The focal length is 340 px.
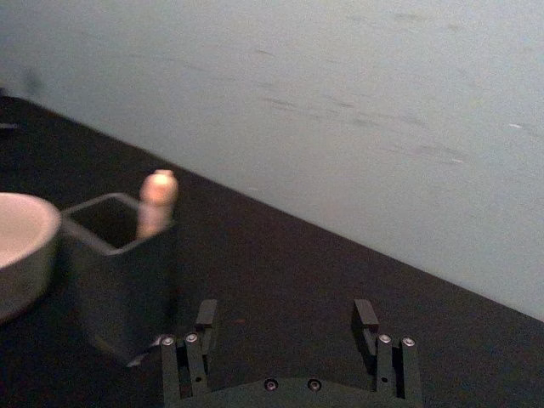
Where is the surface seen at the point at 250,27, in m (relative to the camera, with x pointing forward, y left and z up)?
(0.450, 0.027, 0.239)

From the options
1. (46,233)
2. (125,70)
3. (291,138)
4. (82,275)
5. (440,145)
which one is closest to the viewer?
(82,275)

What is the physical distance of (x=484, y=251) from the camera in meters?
0.405

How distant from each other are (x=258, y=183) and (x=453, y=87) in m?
0.297

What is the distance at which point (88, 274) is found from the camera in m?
0.229

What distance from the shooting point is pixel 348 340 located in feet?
1.072

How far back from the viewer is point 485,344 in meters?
0.346

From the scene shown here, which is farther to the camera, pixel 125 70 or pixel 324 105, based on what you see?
pixel 125 70

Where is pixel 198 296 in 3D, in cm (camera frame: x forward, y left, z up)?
(34.5, 7.4, -9.5)

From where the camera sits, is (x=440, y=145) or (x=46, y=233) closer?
(x=46, y=233)

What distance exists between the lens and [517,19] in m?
0.313

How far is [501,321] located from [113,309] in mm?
406

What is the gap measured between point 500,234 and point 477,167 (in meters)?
0.085

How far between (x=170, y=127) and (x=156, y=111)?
0.038 meters

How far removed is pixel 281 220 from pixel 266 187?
0.224ft

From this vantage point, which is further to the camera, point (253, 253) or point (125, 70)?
point (125, 70)

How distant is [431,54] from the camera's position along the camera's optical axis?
1.171 feet

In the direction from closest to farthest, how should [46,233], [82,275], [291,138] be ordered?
[82,275]
[46,233]
[291,138]

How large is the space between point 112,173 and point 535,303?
2.026 ft

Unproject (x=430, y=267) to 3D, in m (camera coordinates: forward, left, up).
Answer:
(0.447, -0.215, -0.085)

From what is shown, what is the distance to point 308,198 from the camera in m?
0.504

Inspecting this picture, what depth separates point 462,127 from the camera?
0.367 m

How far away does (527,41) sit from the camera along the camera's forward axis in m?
0.315
